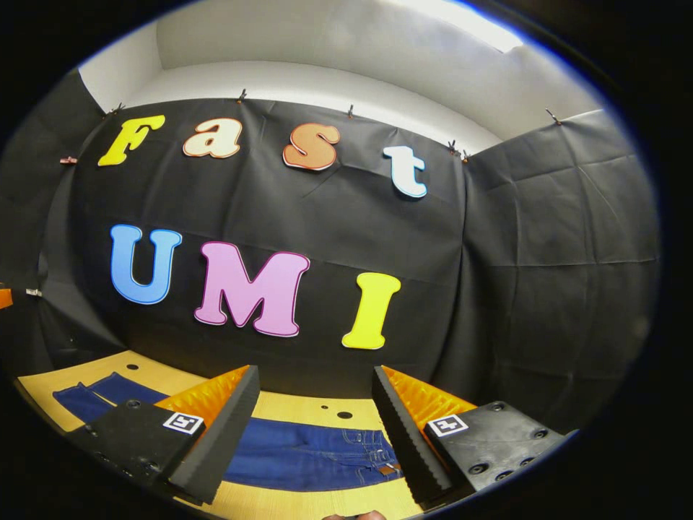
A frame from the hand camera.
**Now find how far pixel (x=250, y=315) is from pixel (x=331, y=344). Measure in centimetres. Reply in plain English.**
The Euclidean distance from pixel (x=331, y=344) to pixel (x=250, y=315) measures 28.1 centimetres.

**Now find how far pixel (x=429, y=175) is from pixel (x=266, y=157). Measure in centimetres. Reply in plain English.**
The Euclidean distance from pixel (x=266, y=157) to pixel (x=429, y=175) measures 61.8 centimetres.

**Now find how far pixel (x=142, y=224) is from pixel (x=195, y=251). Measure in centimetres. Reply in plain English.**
The Euclidean distance from pixel (x=195, y=251) to pixel (x=142, y=224) measures 25.7 centimetres.

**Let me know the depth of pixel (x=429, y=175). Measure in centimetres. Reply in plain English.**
Looking through the camera, pixel (x=429, y=175) is about 82.6 centimetres away.

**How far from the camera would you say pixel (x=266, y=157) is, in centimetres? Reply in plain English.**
From the viewpoint of this photo, pixel (x=266, y=157) is 66.3 centimetres away.

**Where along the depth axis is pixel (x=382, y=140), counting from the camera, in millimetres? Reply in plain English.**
Pixel (x=382, y=140) lies at roughly 785 millimetres from the camera.

